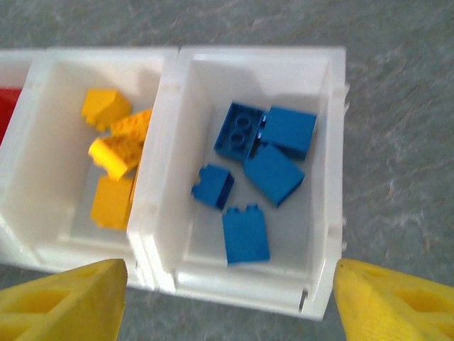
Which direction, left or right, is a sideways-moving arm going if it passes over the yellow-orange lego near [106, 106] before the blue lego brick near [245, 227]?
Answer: right
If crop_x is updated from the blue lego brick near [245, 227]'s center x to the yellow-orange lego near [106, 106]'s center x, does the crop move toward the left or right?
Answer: left
